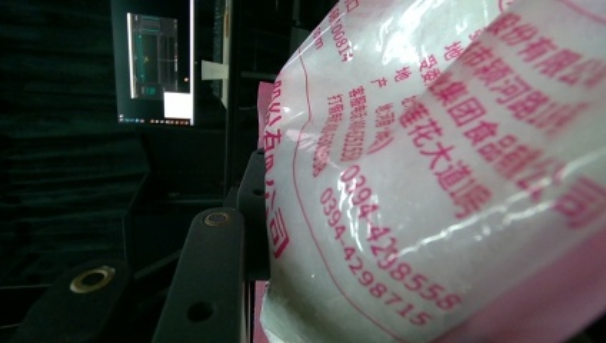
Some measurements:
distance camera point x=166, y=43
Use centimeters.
It's 163.6 cm away.
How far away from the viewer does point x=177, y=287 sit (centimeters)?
6.0 cm, roughly.
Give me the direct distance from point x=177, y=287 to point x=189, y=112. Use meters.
roughly 1.830 m
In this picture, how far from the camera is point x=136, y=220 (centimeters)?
Around 157.1 cm.
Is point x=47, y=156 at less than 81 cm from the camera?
No.
